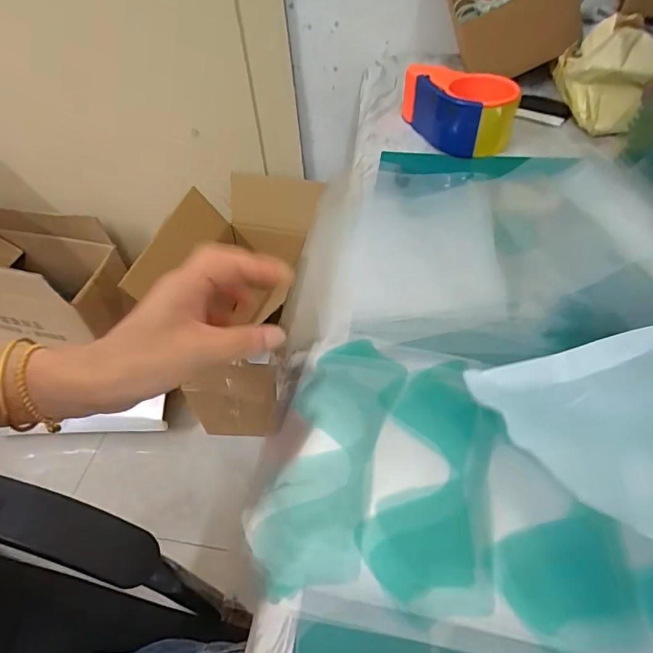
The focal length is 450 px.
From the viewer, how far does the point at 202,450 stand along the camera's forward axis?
1.169 m

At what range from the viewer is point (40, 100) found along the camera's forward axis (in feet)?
3.285

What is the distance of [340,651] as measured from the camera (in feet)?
0.737

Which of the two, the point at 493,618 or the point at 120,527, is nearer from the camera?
the point at 493,618

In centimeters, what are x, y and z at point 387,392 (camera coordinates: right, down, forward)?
(4.3, 4.6, 31.7)

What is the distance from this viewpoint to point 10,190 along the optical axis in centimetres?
103.4

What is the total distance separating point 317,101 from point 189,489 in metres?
0.908

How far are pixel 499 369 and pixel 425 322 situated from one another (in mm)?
77

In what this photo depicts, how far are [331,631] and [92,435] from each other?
1121mm

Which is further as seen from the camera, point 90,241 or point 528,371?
point 90,241

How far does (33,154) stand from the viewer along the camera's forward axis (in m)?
1.144

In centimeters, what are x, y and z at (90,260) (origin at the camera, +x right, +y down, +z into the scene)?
(-59.2, -16.5, 113.5)

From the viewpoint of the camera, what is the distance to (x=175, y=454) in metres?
1.167

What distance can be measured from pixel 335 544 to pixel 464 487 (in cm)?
8.2

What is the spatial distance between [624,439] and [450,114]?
0.395 meters

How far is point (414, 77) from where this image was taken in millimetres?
561

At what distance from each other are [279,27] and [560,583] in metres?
0.927

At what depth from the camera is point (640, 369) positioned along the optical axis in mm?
286

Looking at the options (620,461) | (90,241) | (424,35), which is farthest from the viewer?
(90,241)

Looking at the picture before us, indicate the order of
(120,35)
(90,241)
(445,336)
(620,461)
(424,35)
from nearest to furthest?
(620,461) < (445,336) < (424,35) < (120,35) < (90,241)

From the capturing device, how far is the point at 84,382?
25.1 cm

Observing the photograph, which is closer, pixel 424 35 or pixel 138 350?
pixel 138 350

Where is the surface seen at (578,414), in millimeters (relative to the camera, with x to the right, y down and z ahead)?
(160, 56, 288)
